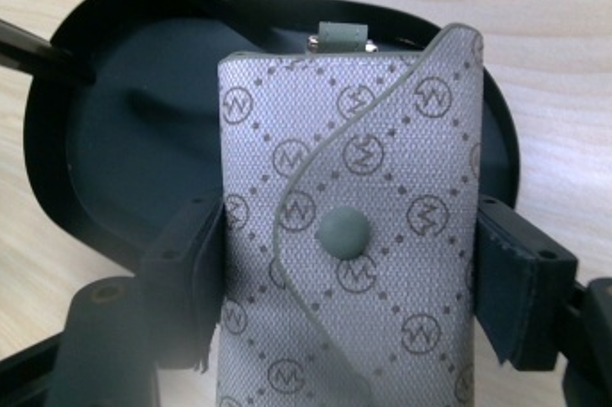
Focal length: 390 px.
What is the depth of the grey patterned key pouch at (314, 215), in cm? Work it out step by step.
Actual size: about 5.2 cm
Edges: (226, 215), (472, 216)
Size in pixels = sqrt((472 - 226)^2 + (216 - 215)^2) = 246 px
Depth = focal length * actual size / size in pixels = 390 * 5.2 / 246 = 8.2 cm
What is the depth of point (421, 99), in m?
0.076
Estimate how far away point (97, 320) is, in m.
0.060
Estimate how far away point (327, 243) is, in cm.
7.9
